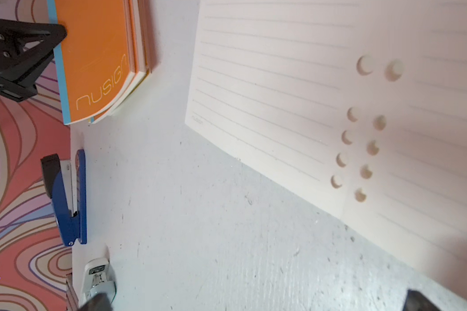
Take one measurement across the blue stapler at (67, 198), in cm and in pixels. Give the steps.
Actual size ≈ 13.2 cm
Edge pixels: (63, 160), (73, 243)
Apparent size = √((73 - 63)² + (243 - 160)²) = 84 px
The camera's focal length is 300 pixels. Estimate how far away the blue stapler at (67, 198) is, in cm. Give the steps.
Distance = focal length · actual size / apparent size = 300 · 13.2 / 84 = 47.1 cm
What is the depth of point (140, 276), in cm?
32.9
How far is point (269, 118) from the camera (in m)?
0.17
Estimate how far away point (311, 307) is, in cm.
15.0
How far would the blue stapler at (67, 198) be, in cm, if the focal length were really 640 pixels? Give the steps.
Distance = focal length · actual size / apparent size = 640 · 13.2 / 84 = 100.6 cm
